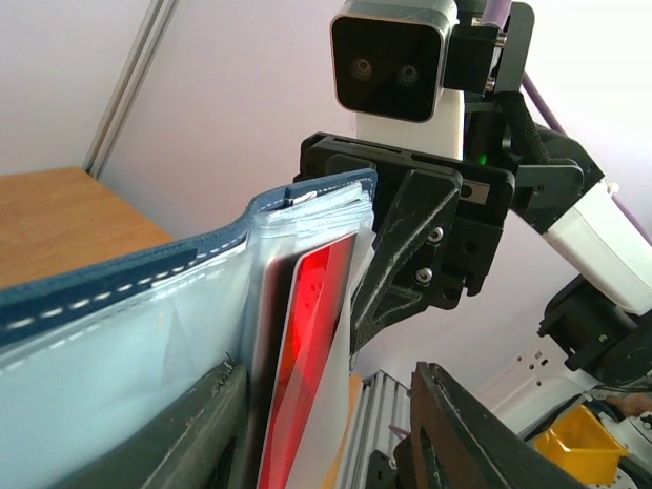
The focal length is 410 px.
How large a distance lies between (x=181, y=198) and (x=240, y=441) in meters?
0.799

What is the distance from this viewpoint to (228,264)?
8.2 cm

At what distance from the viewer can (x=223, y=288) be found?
8.2 cm

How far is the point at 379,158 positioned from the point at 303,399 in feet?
0.361

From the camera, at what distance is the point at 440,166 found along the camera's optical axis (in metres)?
0.176

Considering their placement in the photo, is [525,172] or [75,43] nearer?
[525,172]

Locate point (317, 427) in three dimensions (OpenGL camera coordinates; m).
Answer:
(-0.003, -0.053, -0.120)

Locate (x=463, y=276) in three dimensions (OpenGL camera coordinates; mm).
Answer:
(65, -15, -194)

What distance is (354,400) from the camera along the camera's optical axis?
0.741m

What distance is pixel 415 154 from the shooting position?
0.188 m

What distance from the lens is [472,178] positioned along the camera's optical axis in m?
0.183

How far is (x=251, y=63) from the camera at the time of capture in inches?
28.55

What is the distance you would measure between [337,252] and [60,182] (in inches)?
31.73

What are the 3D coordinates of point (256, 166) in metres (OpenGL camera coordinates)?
(-0.132, 0.147, -0.778)

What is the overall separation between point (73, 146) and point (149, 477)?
881 millimetres

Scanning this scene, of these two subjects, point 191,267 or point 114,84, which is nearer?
point 191,267

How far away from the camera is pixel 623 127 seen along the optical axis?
0.633 metres

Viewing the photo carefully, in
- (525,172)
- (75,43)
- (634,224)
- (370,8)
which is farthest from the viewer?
(75,43)

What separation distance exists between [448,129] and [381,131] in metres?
0.031

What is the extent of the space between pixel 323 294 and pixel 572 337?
0.412 meters

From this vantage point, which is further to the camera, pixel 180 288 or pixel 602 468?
pixel 602 468

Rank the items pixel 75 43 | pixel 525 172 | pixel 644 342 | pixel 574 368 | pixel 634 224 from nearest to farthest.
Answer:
pixel 525 172 → pixel 634 224 → pixel 644 342 → pixel 574 368 → pixel 75 43

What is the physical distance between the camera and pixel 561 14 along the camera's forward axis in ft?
1.991
